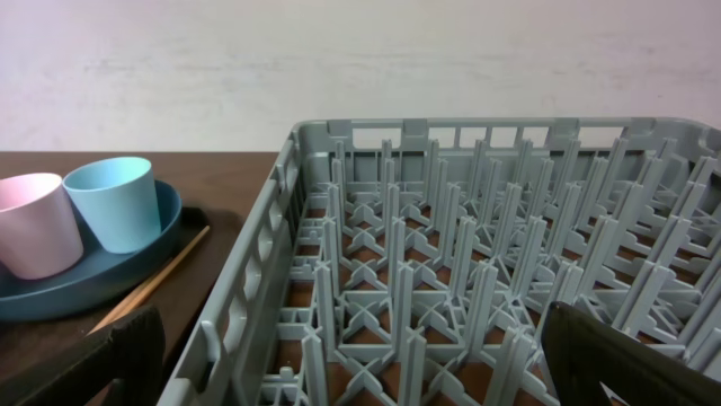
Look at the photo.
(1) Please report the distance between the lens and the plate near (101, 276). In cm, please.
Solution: 28.9 cm
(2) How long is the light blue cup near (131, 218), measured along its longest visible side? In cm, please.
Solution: 9.7 cm
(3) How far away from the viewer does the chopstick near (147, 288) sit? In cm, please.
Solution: 33.1 cm
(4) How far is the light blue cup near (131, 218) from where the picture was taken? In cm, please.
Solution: 35.2 cm
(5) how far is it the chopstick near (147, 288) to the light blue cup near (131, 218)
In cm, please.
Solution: 7.2 cm
